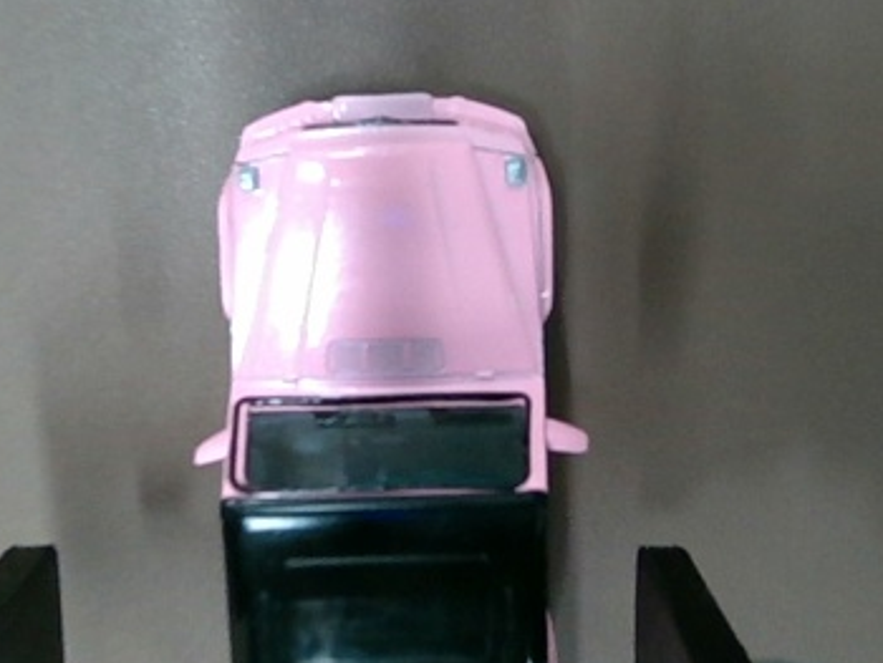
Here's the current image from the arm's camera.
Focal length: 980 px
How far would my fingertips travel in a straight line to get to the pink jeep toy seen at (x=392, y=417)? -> ~4.7 centimeters
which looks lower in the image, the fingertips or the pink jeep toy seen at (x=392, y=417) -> the fingertips
